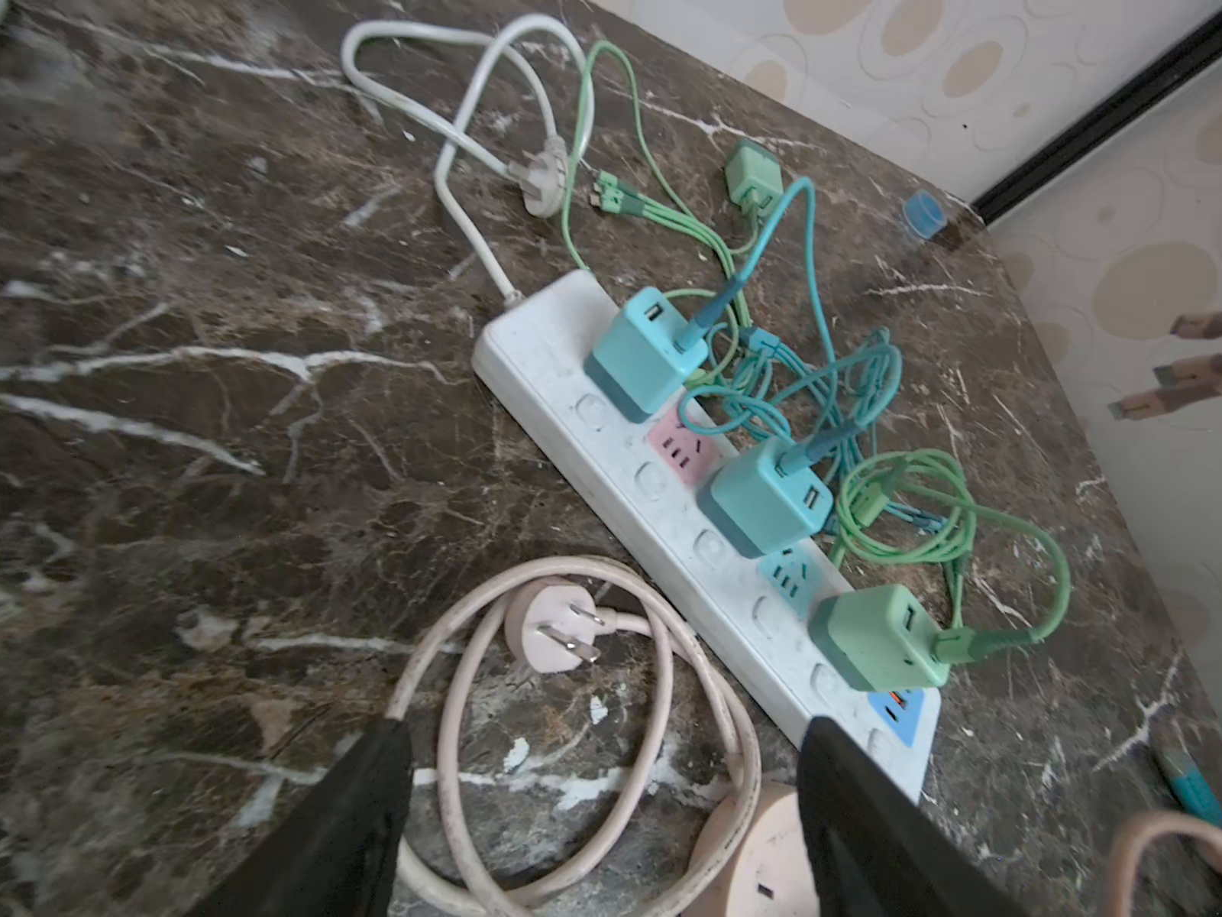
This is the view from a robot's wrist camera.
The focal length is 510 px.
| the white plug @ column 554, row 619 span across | 4.1 cm. |
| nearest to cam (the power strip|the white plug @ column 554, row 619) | The white plug. |
